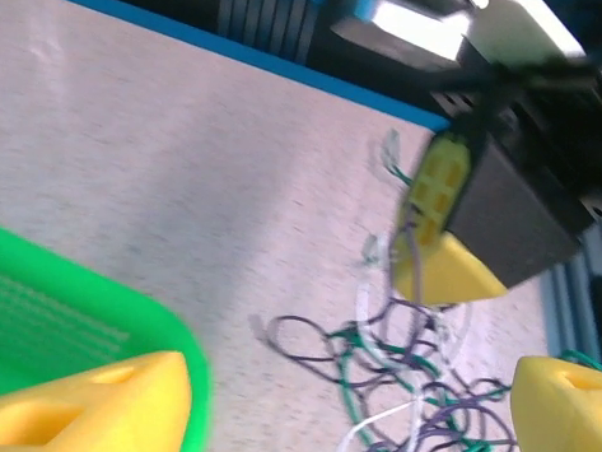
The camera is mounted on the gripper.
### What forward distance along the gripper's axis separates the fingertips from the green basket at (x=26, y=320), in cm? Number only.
13.9

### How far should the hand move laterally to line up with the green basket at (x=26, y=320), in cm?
17.9 to the left

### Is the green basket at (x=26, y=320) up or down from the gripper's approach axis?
down

